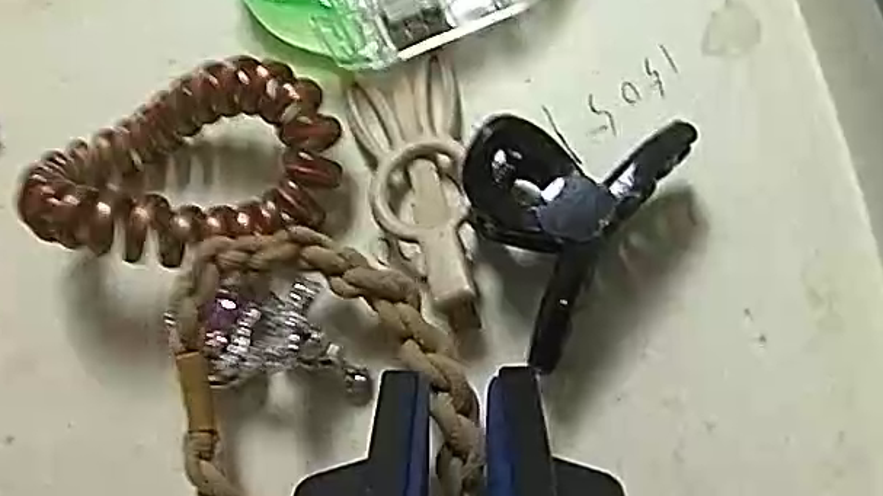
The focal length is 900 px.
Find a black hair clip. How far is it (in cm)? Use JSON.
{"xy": [531, 197], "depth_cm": 13.1}
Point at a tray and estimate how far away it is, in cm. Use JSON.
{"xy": [799, 380], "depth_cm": 12.6}
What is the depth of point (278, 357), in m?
0.138
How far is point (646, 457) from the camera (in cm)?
12.6
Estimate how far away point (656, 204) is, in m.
0.145
